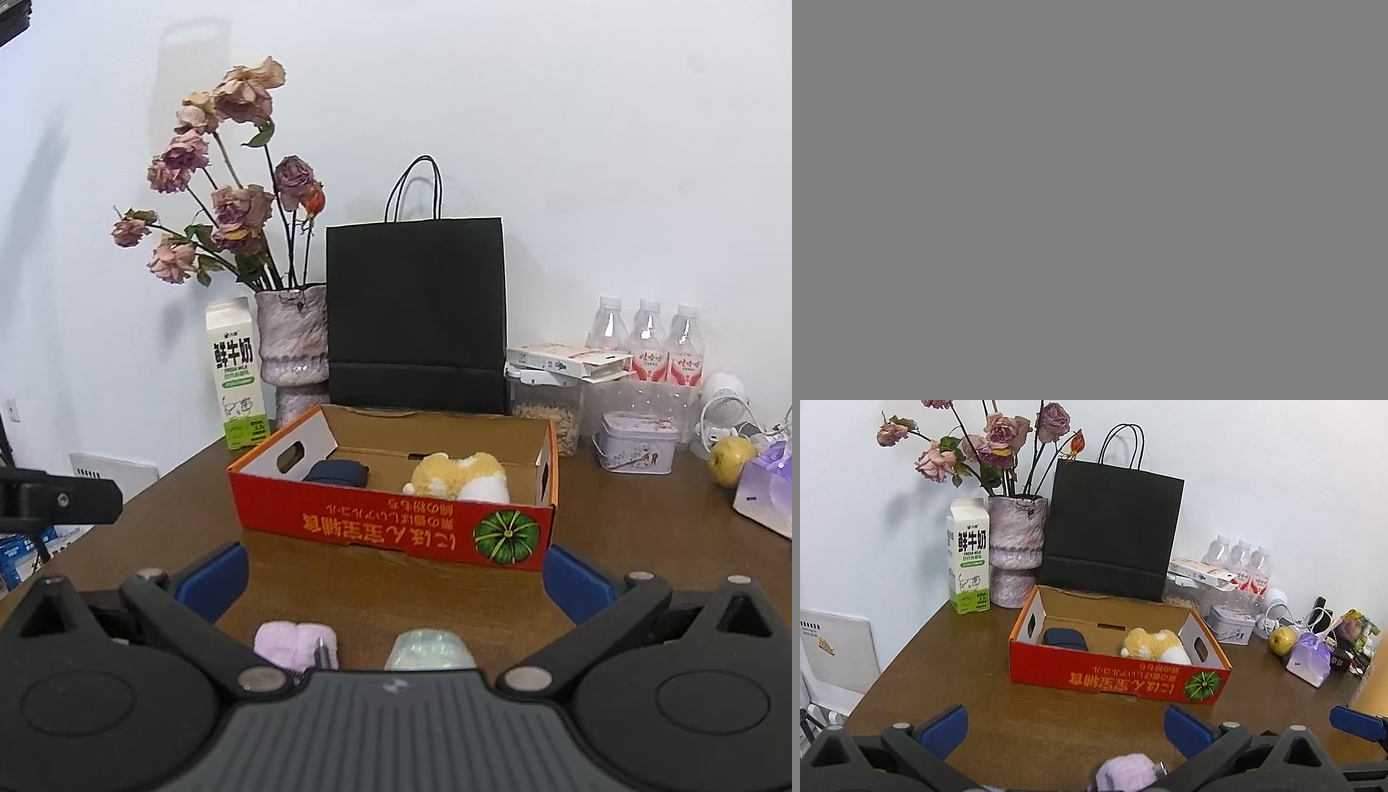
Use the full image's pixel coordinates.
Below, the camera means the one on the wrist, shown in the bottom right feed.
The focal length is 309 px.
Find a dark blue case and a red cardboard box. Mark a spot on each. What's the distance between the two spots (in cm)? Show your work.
Dark blue case: at (1064, 639), depth ≈ 51.0 cm
Red cardboard box: at (1109, 678), depth ≈ 42.2 cm
Difference in the image plane ≈ 8.2 cm
Depth difference = 51.0 - 42.2 = 8.8 cm
Straight-line distance = √(difference in the image plane² + depth difference²) = √(8.2² + 8.8²) = 12.0 cm
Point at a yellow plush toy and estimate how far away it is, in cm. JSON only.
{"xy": [1153, 645], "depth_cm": 49.4}
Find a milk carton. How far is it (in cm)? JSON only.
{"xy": [968, 562], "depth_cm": 57.2}
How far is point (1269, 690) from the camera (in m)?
0.486
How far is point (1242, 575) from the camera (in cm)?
65.4
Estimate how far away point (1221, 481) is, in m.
0.600
